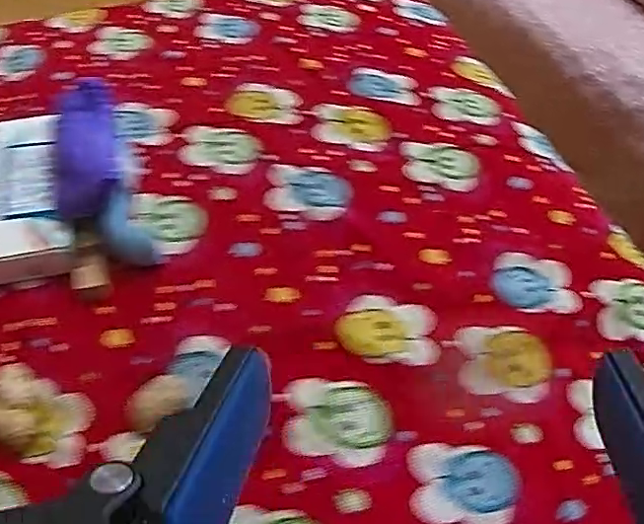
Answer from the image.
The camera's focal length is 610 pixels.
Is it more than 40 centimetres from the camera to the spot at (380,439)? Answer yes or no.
No

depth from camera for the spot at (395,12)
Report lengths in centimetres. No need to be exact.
Estimated at 42 centimetres.

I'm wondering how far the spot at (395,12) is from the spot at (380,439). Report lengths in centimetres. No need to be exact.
Straight line: 32 centimetres.

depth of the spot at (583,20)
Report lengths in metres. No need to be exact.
The spot at (583,20) sits about 0.67 metres away.

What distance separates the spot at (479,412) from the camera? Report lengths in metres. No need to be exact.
The spot at (479,412) sits about 0.23 metres away.

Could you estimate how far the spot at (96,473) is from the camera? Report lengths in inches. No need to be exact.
3 inches.

